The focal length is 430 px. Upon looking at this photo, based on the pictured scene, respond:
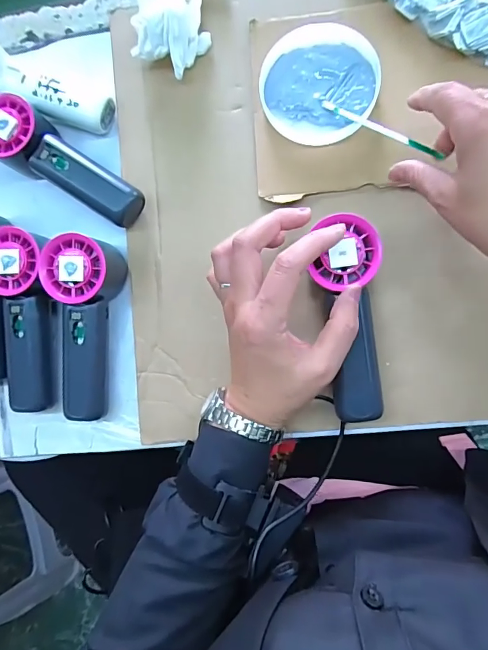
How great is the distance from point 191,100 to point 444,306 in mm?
295

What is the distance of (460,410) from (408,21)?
0.334 meters

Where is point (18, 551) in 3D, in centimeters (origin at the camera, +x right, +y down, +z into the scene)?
(-64.0, 64.3, 124.4)

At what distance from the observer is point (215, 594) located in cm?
31.3

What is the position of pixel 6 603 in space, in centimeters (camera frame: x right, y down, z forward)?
(-51.3, 60.2, 95.3)

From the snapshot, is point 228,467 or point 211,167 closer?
point 228,467

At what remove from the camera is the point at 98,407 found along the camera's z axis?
37.3cm

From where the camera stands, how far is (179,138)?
0.399 meters

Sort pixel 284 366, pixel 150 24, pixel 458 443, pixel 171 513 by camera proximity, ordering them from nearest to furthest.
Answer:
pixel 284 366, pixel 171 513, pixel 150 24, pixel 458 443

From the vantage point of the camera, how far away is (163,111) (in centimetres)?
40.2

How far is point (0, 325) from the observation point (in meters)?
0.377

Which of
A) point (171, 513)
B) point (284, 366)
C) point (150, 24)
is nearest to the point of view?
point (284, 366)

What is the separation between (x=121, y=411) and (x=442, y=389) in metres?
0.280

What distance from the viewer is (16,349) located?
37.3 centimetres

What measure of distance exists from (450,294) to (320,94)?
0.206 metres

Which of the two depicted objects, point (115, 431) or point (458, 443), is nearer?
point (115, 431)

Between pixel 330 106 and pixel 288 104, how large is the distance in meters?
0.037

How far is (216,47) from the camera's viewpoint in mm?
393

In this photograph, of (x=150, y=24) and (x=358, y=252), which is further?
(x=150, y=24)

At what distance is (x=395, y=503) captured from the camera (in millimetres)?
359

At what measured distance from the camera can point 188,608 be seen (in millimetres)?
308

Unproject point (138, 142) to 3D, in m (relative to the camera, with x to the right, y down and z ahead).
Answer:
(-0.099, -0.173, 0.401)

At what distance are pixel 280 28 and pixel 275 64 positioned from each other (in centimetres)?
3.8
